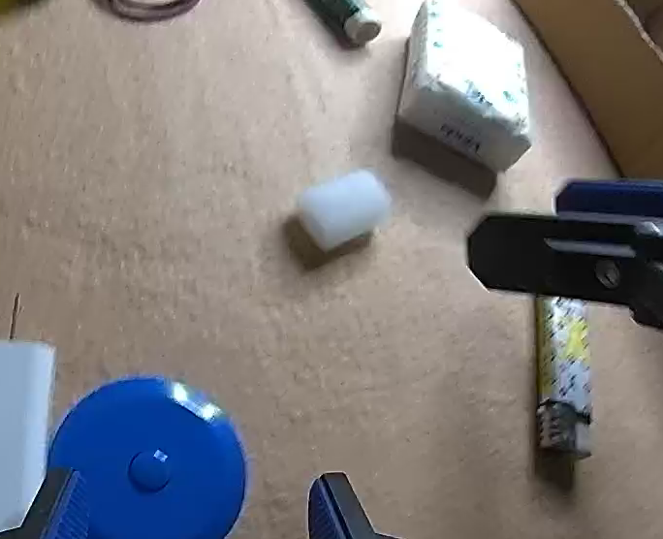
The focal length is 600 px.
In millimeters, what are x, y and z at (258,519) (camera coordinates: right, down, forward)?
(-18, 67, 149)

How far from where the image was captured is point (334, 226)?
0.628ft

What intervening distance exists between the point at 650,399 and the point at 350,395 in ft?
0.490

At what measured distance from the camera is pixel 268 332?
0.176m

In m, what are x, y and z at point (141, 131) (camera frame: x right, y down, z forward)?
(-0.064, -0.049, 0.194)

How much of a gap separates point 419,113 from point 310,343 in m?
0.109

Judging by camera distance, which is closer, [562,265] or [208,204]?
[562,265]

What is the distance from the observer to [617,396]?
8.82 inches

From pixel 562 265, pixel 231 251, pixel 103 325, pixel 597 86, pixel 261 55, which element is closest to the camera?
pixel 562 265

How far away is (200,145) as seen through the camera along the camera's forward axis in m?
0.200

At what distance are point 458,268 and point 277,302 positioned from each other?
0.245ft

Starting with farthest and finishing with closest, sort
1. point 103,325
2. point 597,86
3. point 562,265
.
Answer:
point 597,86 → point 103,325 → point 562,265

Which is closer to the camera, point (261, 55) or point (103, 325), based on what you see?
point (103, 325)

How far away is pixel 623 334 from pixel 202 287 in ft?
0.605

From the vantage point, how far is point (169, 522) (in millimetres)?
126

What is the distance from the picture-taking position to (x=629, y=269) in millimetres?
113

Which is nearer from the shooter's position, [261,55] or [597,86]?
[261,55]

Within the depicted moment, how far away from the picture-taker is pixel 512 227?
135 millimetres

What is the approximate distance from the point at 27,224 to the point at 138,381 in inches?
2.57

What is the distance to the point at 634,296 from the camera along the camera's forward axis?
115 mm

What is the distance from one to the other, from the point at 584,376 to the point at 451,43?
14.5 centimetres

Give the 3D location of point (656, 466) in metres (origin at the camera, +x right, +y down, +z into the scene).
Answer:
(0.143, 0.077, 0.217)

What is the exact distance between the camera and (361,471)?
16.7 centimetres
